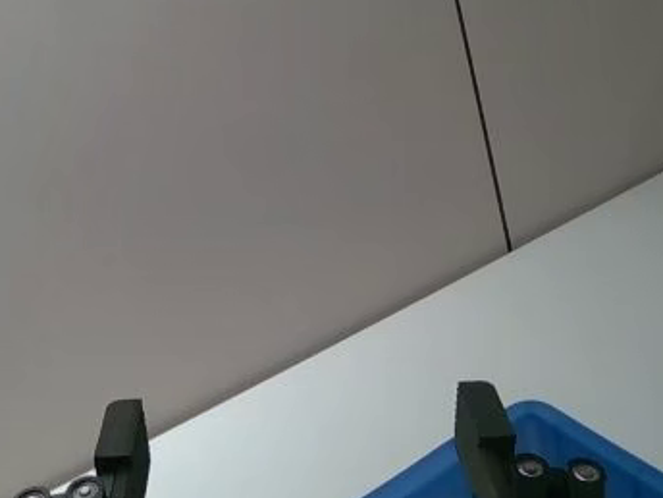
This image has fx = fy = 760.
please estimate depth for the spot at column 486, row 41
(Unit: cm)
63.5cm

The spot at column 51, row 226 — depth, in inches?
20.2in

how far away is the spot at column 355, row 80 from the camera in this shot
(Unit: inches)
23.2in

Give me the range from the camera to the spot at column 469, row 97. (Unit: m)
0.643m

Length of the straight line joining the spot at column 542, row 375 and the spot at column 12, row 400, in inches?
14.6in

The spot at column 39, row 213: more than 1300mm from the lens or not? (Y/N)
N

